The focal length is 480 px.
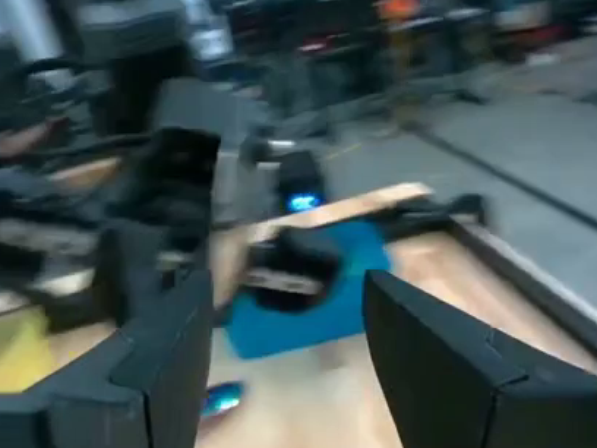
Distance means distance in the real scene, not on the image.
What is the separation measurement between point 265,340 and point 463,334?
41.7 centimetres

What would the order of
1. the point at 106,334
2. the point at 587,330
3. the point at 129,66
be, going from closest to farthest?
1. the point at 129,66
2. the point at 587,330
3. the point at 106,334

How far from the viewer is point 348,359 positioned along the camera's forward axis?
0.46 m

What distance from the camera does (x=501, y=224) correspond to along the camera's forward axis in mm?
2360

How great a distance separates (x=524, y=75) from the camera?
182.79 inches

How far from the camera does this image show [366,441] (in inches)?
14.66

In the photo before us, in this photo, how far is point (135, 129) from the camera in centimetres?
27.5

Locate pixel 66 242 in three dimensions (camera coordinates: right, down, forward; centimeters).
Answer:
(-11.1, 0.9, 21.9)

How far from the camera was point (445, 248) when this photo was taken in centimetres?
60.5

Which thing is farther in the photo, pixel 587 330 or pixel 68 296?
pixel 68 296

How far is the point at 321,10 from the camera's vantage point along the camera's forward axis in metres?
3.81

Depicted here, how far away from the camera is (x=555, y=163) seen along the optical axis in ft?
9.39

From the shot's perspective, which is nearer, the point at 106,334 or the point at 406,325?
the point at 406,325

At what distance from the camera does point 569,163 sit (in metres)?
2.81

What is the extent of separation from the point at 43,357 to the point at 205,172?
0.43 metres

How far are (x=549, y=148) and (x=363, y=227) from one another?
9.658 ft

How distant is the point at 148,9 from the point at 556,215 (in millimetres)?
2435

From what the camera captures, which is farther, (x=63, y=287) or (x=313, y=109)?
(x=313, y=109)

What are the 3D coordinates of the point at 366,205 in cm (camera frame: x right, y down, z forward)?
(10.5, -2.9, 76.9)

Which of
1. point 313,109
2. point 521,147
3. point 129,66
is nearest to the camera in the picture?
point 129,66

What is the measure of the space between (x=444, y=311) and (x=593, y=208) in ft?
8.49

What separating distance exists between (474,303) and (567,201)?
2236 mm

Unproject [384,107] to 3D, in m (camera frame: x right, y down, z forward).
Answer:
(0.794, -1.100, 4.560)
